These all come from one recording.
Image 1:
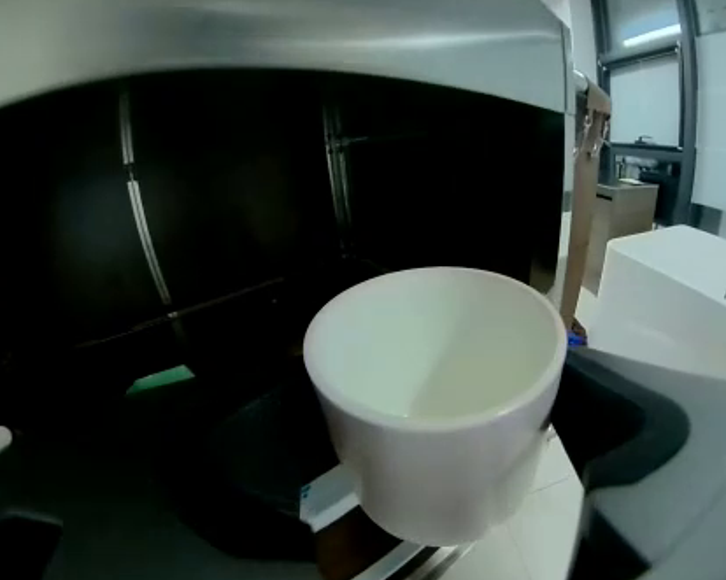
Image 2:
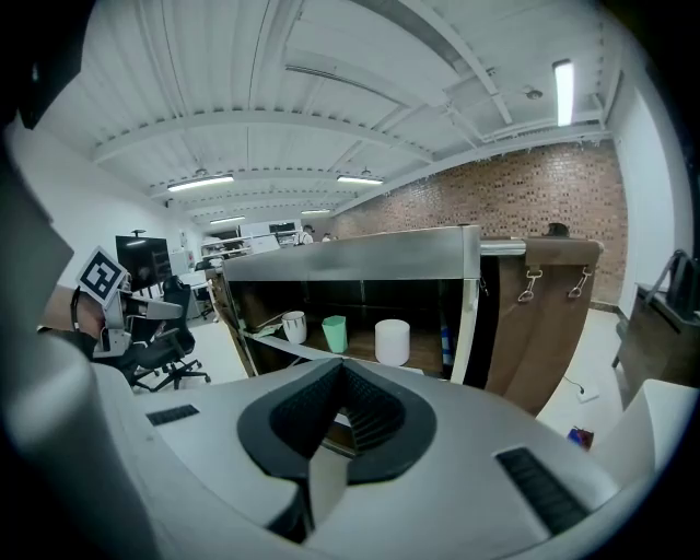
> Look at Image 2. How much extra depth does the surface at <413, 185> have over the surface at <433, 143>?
About 108.1 cm.
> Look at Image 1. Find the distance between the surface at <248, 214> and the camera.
Close to 45.9 cm.
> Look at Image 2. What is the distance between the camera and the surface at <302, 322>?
Around 50.5 cm.
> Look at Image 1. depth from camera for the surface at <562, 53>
Around 10.3 cm.
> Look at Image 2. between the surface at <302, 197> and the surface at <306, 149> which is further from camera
the surface at <302, 197>
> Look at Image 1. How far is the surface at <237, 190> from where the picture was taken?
43.5 cm from the camera.
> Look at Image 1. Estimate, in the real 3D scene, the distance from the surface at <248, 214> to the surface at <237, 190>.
Straight line: 4.6 cm.
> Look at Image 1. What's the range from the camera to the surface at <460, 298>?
10.5 cm, roughly.
